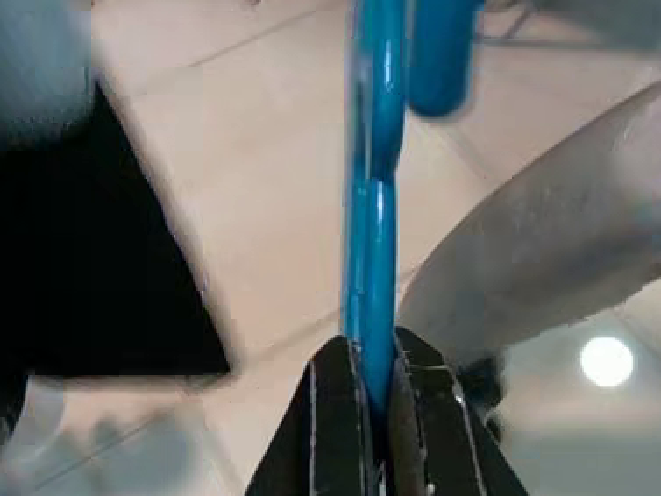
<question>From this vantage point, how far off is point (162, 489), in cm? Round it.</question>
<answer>82</answer>
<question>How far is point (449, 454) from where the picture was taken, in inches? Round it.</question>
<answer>3</answer>
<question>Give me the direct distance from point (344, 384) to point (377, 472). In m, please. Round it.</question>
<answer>0.01</answer>
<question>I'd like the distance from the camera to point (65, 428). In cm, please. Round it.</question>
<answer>87</answer>
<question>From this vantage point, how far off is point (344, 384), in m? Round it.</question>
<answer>0.09</answer>
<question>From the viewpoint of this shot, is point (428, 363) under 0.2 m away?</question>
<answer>yes</answer>
